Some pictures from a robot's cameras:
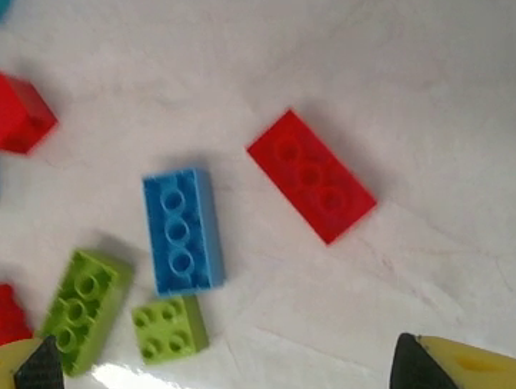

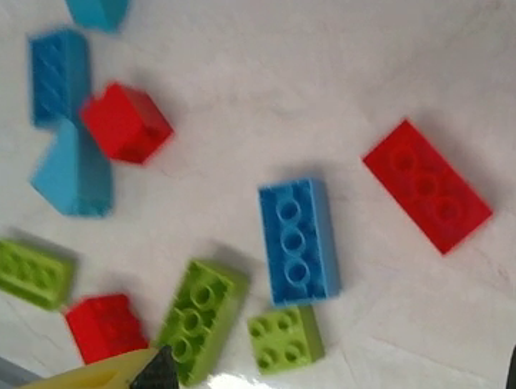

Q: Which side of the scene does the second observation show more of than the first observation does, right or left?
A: left
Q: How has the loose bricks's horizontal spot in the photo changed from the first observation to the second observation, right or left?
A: right
